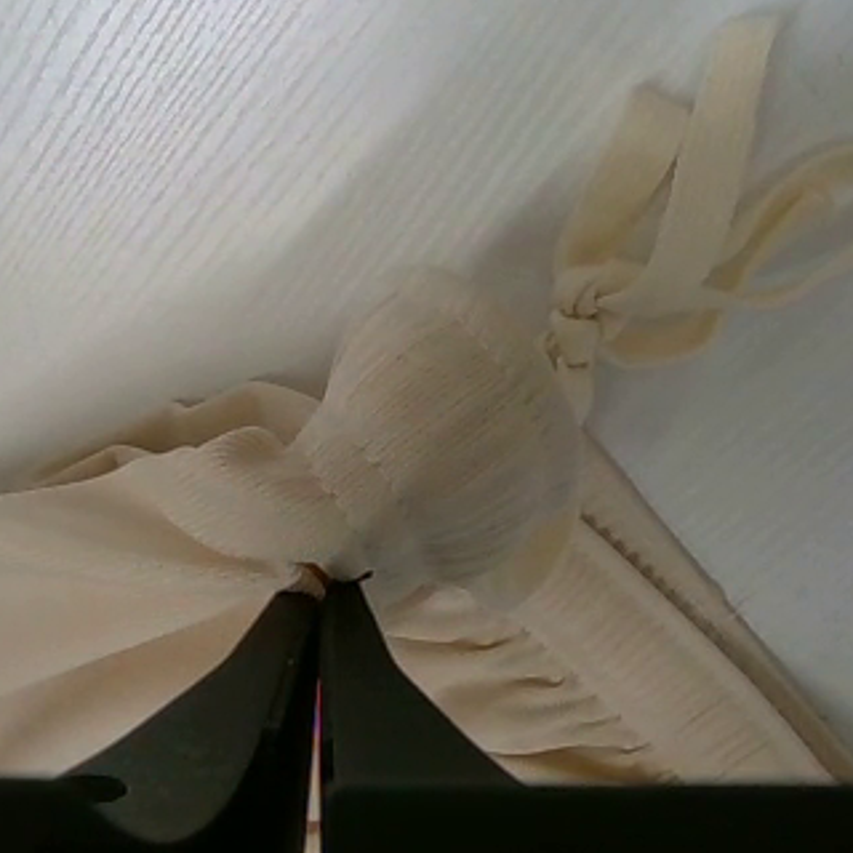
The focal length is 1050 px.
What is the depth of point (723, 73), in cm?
21.3
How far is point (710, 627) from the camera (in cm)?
26.7
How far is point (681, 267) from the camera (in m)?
0.228
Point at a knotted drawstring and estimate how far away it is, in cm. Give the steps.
Location: (627, 313)
Edges: (621, 114), (759, 307)
Size in the image = sqrt((759 - 621)^2 + (307 - 114)^2) = 237 px
Actual size: about 5.3 cm
Distance from the camera = focal length * actual size / size in the image = 1050 * 5.3 / 237 = 23.5 cm
